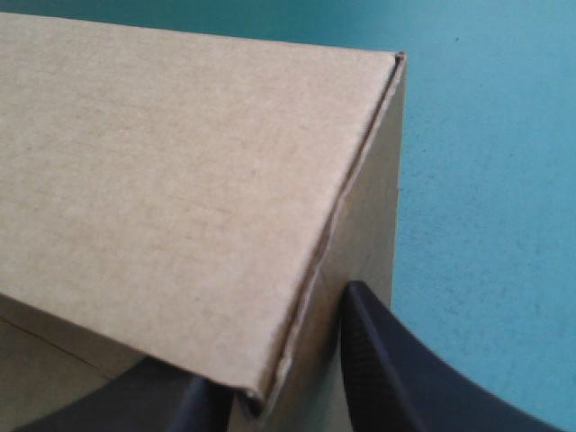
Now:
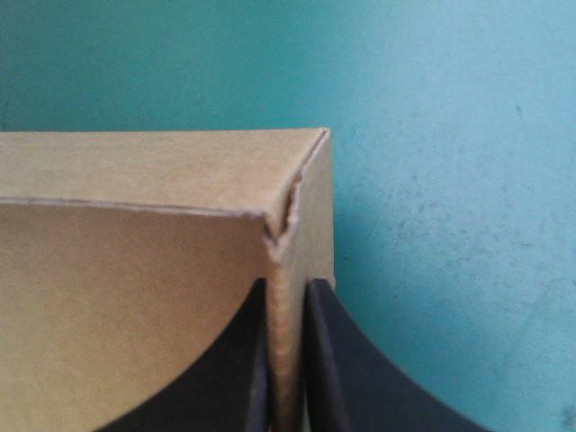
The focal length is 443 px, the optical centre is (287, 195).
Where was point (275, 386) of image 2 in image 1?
on the gripper
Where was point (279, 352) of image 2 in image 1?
moved
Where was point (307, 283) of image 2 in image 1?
on the gripper
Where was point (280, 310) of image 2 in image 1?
moved
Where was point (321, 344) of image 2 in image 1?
on the gripper
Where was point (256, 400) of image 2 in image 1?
on the gripper
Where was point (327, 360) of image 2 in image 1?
on the gripper
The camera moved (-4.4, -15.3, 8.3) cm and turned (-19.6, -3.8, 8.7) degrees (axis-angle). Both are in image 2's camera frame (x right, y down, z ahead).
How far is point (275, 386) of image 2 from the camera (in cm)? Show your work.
In image 1: it moves with the camera, so can't triangulate
Estimated depth ≈ 9.0 cm
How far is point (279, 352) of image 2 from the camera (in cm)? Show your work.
In image 1: it moved, so can't triangulate
Estimated depth ≈ 8.8 cm
